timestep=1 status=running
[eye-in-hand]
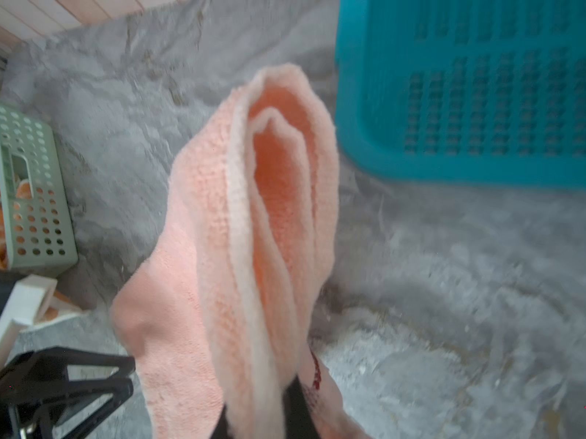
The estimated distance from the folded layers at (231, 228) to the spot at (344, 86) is 4.4 in.
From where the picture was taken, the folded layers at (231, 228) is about 2.8 in away.
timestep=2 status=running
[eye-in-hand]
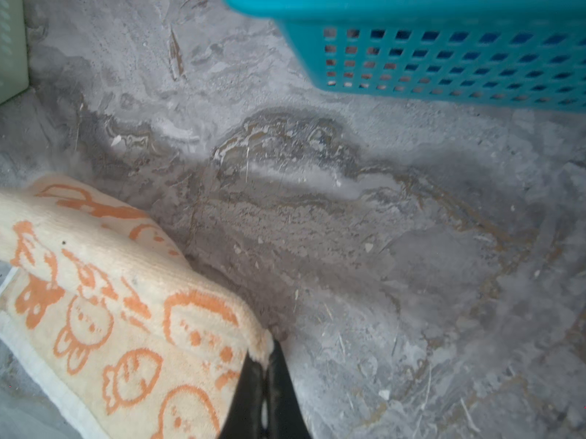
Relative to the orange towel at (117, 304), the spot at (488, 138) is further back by 2.0 in.
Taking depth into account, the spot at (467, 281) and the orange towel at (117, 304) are 8.1 in apart.
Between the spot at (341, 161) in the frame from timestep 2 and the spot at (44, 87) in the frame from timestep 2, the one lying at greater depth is the spot at (44, 87) in the frame from timestep 2.
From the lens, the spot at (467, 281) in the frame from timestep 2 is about 6.6 in away.
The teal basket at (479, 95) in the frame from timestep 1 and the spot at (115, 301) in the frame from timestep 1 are 16.0 in apart.
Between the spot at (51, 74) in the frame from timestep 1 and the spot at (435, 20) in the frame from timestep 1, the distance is 22.7 in.
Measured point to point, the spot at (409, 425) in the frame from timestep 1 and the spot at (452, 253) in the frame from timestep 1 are 5.2 in apart.
